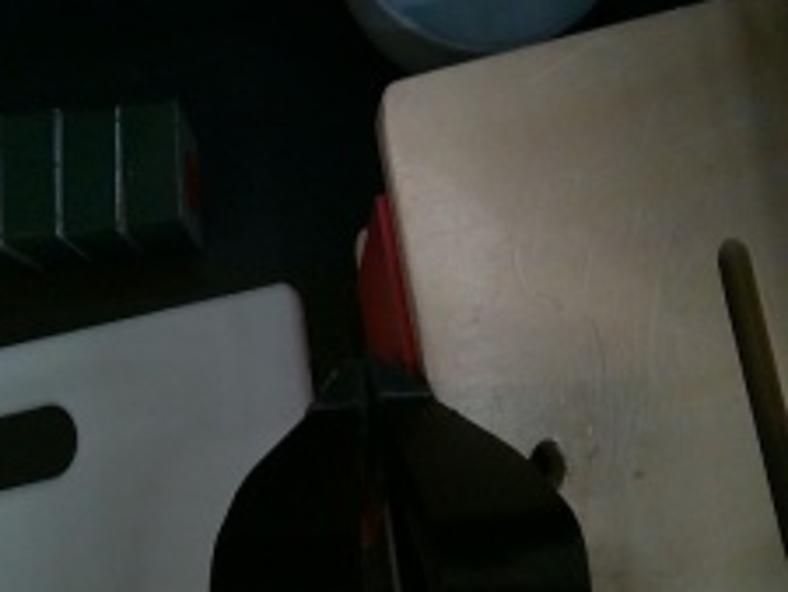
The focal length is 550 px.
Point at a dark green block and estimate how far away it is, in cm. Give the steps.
Pixel: (159, 145)
Edge pixels: (125, 177), (191, 173)
Size in the image = √((191 − 125)² + (177 − 173)²) = 66 px
Physical size ≈ 2.4 cm
Depth = focal length × physical size / size in the image = 550 × 2.4 / 66 = 20.0 cm
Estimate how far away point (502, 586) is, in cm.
7.1
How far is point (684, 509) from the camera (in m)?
0.125
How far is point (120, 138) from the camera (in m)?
0.204
